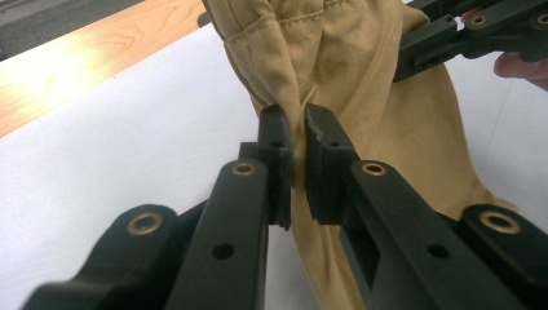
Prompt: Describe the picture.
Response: Black gripper jaws pinch a hanging fold of tan fabric over a white surface, while another black gripper with fingers beside it is at the upper right.

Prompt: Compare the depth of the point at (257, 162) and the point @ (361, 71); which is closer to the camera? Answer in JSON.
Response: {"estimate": "point at (257, 162)"}

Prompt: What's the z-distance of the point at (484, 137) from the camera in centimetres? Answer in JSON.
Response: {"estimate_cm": 27.3}

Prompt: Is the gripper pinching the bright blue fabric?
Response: The fabric between the gripper's jaws is tan, not bright blue.

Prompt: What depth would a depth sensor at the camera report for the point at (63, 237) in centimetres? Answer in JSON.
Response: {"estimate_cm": 17.1}

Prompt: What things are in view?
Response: In view are a piece of tan stitched fabric, black gripper jaws, part of another black gripper, some fingers, a white surface and a strip of light wood.

